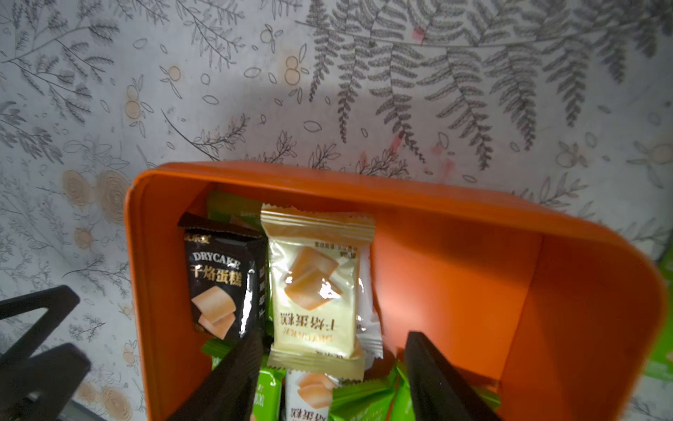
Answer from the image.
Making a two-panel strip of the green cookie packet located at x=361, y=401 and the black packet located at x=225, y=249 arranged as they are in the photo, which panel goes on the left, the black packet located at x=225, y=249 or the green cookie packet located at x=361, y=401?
the black packet
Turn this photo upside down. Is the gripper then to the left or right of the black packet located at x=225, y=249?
left
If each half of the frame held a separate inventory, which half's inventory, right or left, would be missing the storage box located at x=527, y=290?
left
